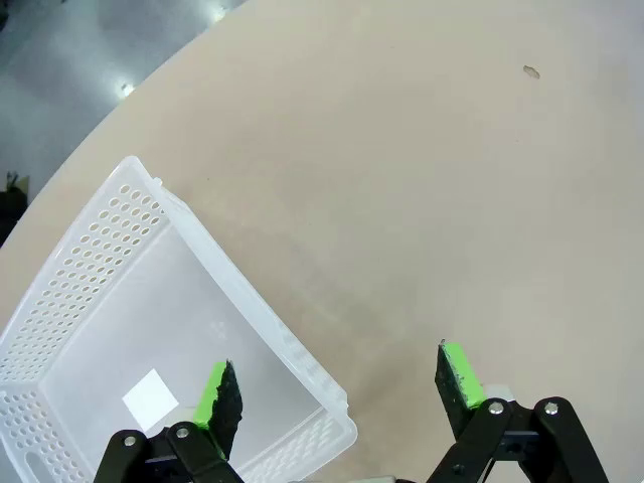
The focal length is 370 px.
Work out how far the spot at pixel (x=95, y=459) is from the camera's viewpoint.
10.0in.

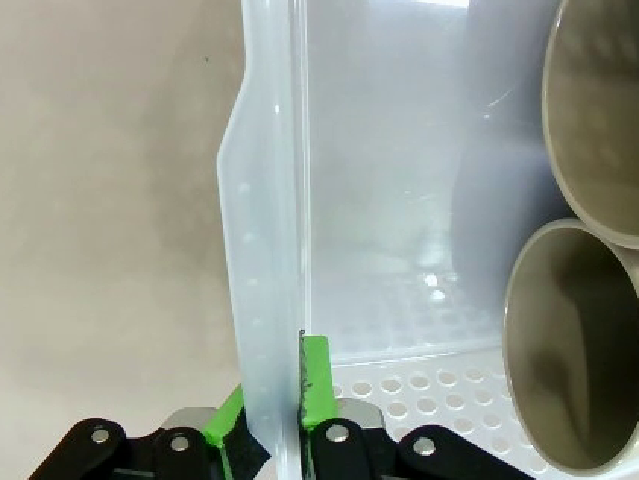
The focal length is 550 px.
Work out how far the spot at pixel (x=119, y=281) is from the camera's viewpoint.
7.7in.

